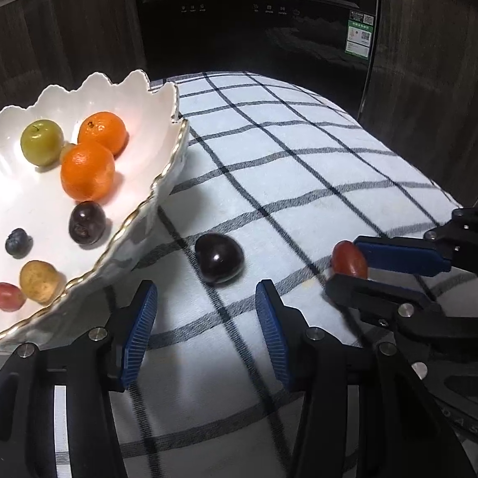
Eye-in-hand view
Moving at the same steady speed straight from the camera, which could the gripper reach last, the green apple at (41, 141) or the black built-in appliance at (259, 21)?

the black built-in appliance

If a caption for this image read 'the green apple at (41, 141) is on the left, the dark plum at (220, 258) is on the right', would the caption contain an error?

no

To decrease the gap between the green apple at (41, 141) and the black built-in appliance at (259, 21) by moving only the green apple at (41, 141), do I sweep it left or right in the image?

right

